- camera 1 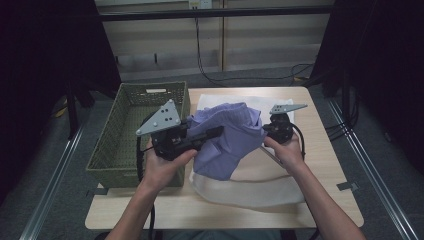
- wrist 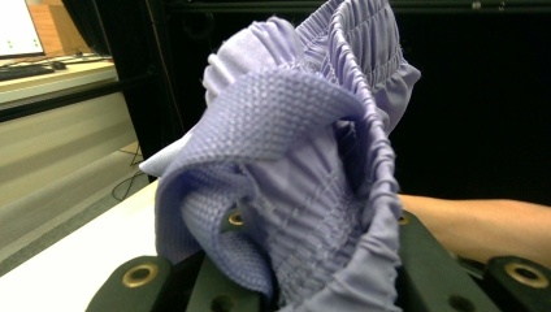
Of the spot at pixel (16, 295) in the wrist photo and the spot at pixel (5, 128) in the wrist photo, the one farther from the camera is the spot at pixel (5, 128) in the wrist photo.
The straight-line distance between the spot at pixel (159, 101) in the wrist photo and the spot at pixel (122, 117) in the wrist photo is 0.3m.
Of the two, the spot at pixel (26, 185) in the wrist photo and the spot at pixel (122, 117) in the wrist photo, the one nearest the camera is the spot at pixel (26, 185) in the wrist photo.
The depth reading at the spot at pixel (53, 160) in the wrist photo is 1.4m.
